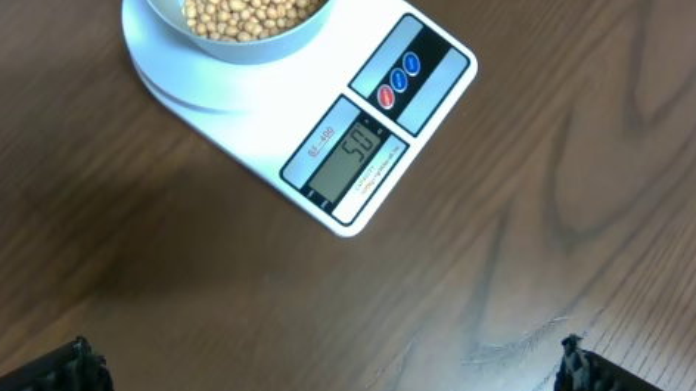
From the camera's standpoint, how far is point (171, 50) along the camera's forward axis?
29.2cm

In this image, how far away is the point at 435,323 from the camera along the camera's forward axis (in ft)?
0.983

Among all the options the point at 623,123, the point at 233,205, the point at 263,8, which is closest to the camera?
the point at 263,8

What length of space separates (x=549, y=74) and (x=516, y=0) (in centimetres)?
6.1

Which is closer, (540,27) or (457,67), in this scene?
(457,67)

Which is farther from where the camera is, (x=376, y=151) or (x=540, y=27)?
(x=540, y=27)

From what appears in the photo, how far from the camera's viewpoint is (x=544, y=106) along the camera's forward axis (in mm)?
335

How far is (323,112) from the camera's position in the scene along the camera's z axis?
1.001ft

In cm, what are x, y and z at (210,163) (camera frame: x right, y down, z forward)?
(-9.2, -2.2, 31.8)

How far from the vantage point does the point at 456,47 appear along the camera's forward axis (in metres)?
0.324

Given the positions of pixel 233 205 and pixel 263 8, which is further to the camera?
pixel 233 205

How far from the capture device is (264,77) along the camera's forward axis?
29.3 cm

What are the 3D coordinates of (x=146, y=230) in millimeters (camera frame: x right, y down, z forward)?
(-131, 23, 307)

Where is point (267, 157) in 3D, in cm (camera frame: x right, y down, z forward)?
(-5.0, -2.4, 29.7)

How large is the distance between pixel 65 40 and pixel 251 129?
161mm

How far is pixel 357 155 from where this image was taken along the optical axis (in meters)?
0.304

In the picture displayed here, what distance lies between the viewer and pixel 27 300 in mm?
295

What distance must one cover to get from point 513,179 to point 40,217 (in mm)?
314

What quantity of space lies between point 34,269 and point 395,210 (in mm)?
236

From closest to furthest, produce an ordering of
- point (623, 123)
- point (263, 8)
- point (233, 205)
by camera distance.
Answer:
point (263, 8) < point (233, 205) < point (623, 123)

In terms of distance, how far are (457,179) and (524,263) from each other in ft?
0.225

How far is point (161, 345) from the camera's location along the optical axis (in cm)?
29.1

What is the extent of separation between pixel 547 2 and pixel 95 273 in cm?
36.5
